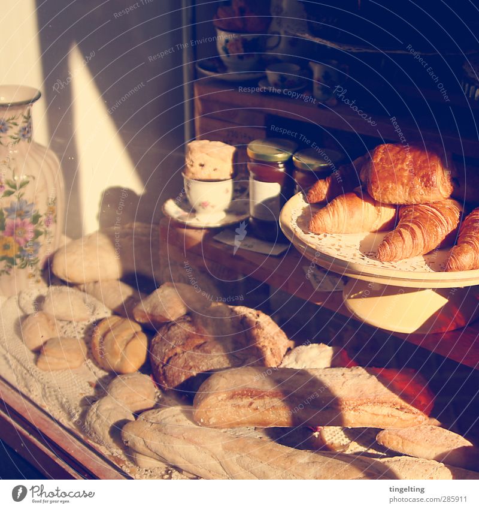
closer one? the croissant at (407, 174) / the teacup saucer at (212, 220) the croissant
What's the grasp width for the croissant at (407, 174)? 6.7cm
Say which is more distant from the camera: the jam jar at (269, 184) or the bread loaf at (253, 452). the jam jar
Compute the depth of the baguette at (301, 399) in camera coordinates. 105.5cm
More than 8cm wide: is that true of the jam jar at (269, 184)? no
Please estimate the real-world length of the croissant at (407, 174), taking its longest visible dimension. 10.3cm
